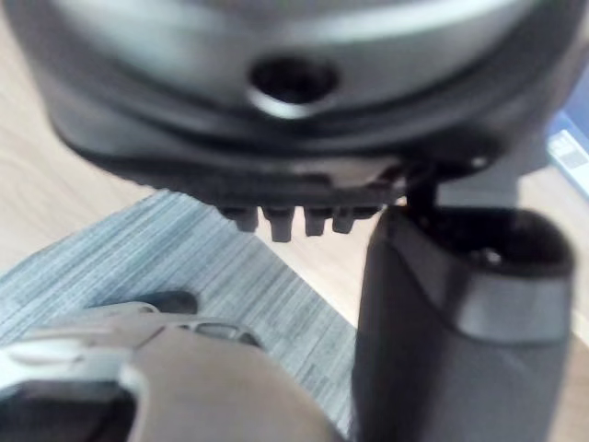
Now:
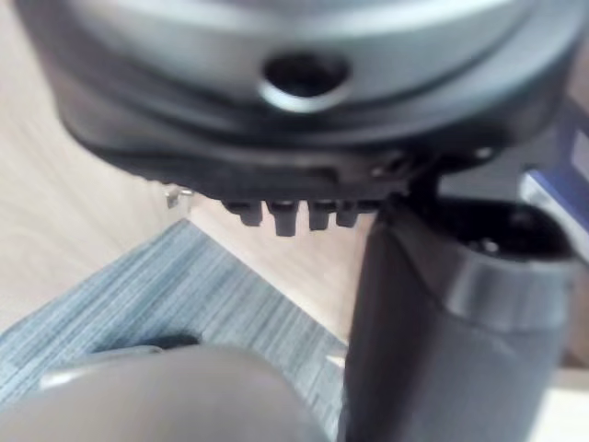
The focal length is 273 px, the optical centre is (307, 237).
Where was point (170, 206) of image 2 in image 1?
hidden
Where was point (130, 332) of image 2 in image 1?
[130, 283]
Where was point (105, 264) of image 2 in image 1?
[109, 214]
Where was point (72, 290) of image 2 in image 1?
[76, 237]
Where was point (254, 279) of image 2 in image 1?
[258, 245]
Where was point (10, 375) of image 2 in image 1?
[13, 311]
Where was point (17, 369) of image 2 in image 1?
[19, 307]
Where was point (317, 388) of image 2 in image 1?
[313, 358]
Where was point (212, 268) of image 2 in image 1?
[216, 229]
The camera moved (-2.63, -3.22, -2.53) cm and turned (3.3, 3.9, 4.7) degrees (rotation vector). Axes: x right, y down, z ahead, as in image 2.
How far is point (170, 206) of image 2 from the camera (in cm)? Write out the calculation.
Same point in image 1: hidden, so can't triangulate
Estimated depth: about 49.6 cm
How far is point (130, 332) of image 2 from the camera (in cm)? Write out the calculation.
Same point in image 1: (130, 283)
Lens distortion: small
Corrected for the turn = (130, 283) rotated by (-3.3, -3.9, -4.7) degrees = (105, 318)
Parallax in x = 105 - 130 = -25 px
Pixels from centre = 105 - 307 = -202 px
Depth = (focal length * move right - pixels from centre * move ahead) / parallax = (273 * (-2.63) - (-202) * (-2.53)) / (-25) = (-717.99 - 511.06) / (-25) = -1229.05 / (-25) = 49.2 cm
